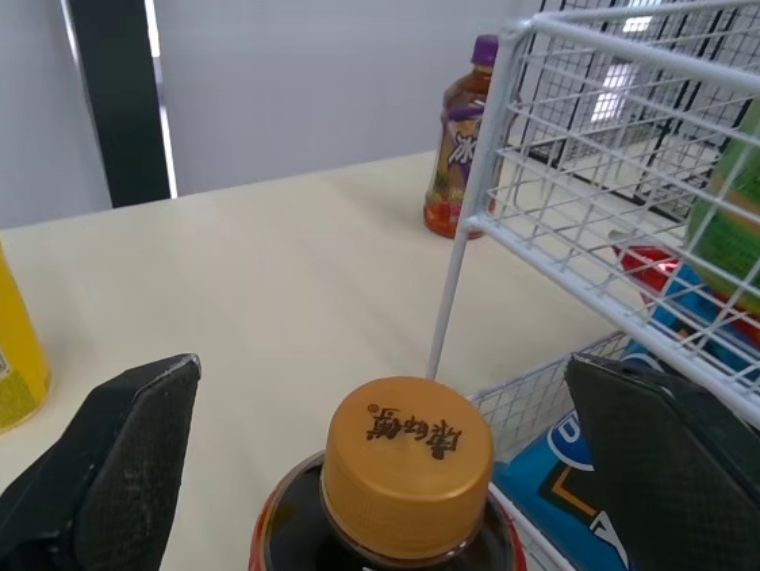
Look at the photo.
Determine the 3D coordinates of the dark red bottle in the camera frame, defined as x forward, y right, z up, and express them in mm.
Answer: 90, 7, -38
